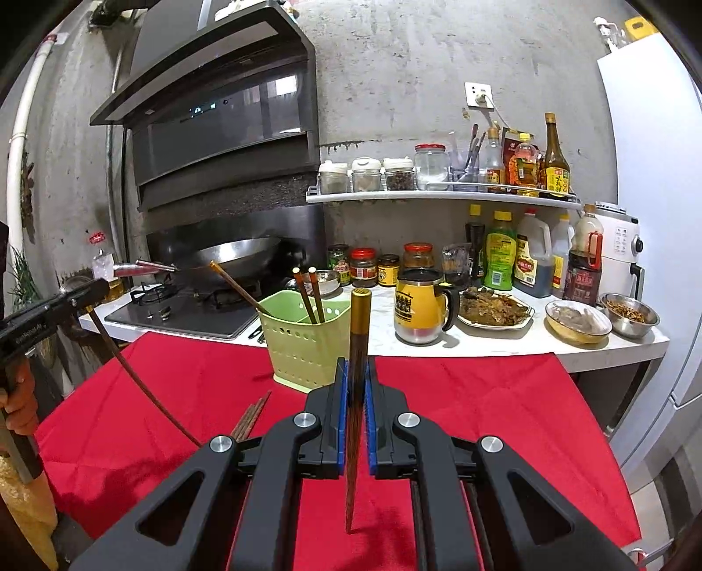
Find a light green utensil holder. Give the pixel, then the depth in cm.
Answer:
(303, 341), 35.8 cm

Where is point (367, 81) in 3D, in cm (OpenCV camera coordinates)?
(4.0, -68.3, 64.0)

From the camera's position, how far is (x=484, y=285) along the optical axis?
30.59 inches

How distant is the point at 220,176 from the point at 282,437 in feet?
3.288

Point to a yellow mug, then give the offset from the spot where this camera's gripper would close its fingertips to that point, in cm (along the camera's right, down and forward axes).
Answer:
(419, 308), offset (11.6, -2.2, 34.7)

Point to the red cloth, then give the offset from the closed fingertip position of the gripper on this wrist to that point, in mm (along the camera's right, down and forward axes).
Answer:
(483, 409), offset (183, 118, 203)

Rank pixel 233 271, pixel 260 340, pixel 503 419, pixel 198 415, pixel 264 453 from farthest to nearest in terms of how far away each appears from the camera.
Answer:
pixel 233 271, pixel 260 340, pixel 198 415, pixel 503 419, pixel 264 453

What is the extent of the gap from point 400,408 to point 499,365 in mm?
415

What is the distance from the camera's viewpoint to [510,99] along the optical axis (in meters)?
0.567

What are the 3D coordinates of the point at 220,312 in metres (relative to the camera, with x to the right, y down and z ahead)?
(-0.371, 0.034, 0.690)

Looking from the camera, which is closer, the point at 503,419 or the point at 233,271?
the point at 503,419

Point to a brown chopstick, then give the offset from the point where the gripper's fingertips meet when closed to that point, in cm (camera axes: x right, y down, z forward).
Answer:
(358,352), offset (0.0, -1.9, -3.8)

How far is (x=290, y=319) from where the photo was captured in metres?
0.448

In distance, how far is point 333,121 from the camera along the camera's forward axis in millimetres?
715

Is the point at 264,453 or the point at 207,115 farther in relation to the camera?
the point at 207,115

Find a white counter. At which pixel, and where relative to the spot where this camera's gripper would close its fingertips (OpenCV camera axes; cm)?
(505, 347), offset (29.8, 5.7, 34.1)

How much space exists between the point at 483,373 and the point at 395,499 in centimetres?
26.3

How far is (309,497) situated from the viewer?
0.767 feet

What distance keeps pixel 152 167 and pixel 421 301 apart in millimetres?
1179

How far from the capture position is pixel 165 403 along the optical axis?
0.359 meters

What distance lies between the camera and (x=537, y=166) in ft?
1.841

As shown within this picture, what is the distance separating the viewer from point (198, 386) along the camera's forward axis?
0.408m
